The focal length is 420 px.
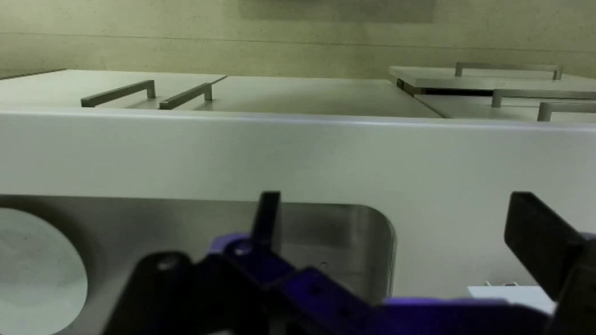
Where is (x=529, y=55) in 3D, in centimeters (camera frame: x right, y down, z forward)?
(68.7, -33.3, 121.6)

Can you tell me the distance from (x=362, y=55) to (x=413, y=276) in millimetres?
858

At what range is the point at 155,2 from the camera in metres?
1.261

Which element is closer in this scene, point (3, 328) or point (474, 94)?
point (3, 328)

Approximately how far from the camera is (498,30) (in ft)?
3.930

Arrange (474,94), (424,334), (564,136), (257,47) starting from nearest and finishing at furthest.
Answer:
(424,334), (564,136), (474,94), (257,47)

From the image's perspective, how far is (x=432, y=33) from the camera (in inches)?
47.51

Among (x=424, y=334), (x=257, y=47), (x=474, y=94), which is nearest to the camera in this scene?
(x=424, y=334)

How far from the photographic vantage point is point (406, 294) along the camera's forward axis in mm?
529

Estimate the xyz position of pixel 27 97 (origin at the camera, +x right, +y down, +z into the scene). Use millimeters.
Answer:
(-388, -100, 618)

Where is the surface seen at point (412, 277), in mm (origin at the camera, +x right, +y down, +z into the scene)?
(142, 137, 522)

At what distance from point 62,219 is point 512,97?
0.773 m

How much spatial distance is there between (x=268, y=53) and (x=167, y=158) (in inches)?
33.85

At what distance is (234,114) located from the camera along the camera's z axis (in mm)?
481

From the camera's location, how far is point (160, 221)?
2.143ft

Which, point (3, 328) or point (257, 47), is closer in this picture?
point (3, 328)

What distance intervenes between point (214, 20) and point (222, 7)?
45 millimetres

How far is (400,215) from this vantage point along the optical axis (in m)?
0.499

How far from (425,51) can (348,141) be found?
87.4 cm

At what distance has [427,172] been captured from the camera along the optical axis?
48.1 centimetres

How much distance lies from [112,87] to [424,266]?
2.032 ft

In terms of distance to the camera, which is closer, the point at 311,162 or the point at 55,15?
the point at 311,162

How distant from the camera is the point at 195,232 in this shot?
649 millimetres
